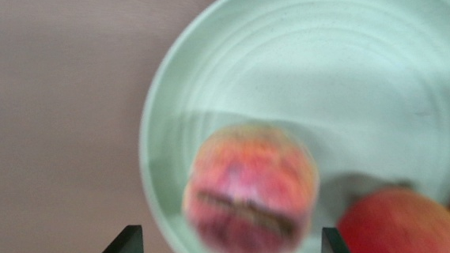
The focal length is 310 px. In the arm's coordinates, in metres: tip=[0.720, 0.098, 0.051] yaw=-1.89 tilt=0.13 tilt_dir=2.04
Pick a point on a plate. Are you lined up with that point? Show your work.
Plate: pixel (332, 43)
Going straight down, the gripper lands at: (235, 231)
Offset right in the image ≈ 0.057 m
Offset up in the image ≈ 0.101 m
Image right, in the arm's axes = (cos(yaw), sin(yaw)) = (cos(-1.89), sin(-1.89)) = (-0.314, -0.949)
Image up, in the arm's axes = (-sin(yaw), cos(yaw)) = (0.949, -0.314)
Move = offset right × image right + offset up × image up = 0.057 × (-0.314, -0.949) + 0.101 × (0.949, -0.314) = (0.078, -0.086) m
Goal = tip + move = (0.720, 0.098) + (0.078, -0.086) = (0.798, 0.012) m
Distance to move = √(0.078² + (-0.086)²) = 0.116 m
Lined up (within 0.02 m)? 0.116 ≥ 0.02, so no
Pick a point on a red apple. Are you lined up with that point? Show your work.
Red apple: pixel (412, 243)
Going straight down, the gripper lands at: (235, 231)
Offset right in the image ≈ 0.093 m
Offset up in the image ≈ -0.003 m
Image right, in the arm's axes = (cos(yaw), sin(yaw)) = (cos(-1.89), sin(-1.89)) = (-0.314, -0.949)
Image up, in the arm's axes = (-sin(yaw), cos(yaw)) = (0.949, -0.314)
Move = offset right × image right + offset up × image up = 0.093 × (-0.314, -0.949) + (-0.003) × (0.949, -0.314) = (-0.032, -0.087) m
Goal = tip + move = (0.720, 0.098) + (-0.032, -0.087) = (0.688, 0.011) m
Distance to move = √((-0.032)² + (-0.087)²) = 0.093 m
Lined up (within 0.02 m)? 0.093 ≥ 0.02, so no
